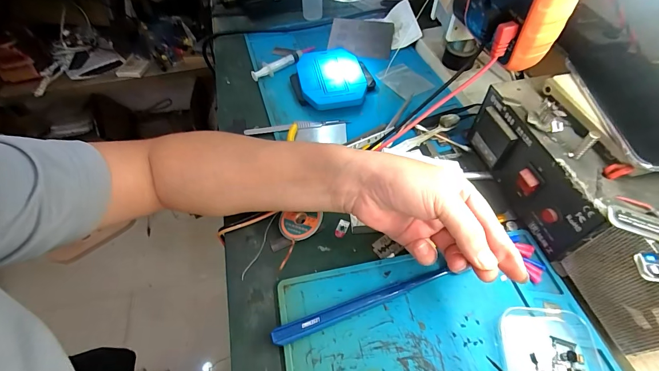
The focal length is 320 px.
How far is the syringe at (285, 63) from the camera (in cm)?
49.1
